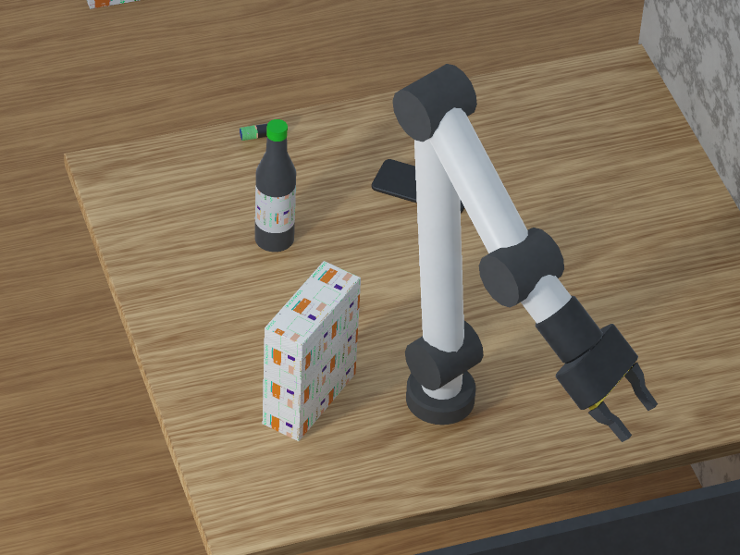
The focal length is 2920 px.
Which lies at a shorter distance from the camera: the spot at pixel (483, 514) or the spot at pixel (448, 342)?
the spot at pixel (448, 342)
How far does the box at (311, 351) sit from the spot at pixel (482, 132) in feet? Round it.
2 feet
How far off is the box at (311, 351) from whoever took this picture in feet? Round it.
13 feet
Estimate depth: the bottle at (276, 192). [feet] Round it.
14 feet
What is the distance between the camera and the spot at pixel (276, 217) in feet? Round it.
14 feet
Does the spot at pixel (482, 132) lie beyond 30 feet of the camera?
no
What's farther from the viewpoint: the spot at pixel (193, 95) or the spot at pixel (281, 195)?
the spot at pixel (193, 95)
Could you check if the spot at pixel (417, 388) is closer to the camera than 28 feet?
yes
